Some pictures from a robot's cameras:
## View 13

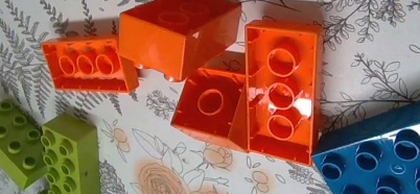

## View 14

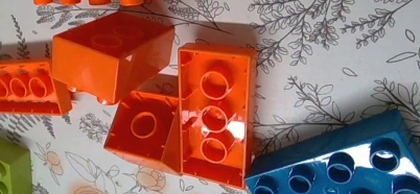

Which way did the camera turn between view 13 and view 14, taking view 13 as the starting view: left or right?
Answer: Right
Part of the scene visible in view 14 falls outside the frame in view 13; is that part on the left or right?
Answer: Right
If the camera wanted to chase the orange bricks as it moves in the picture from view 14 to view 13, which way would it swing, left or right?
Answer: Right
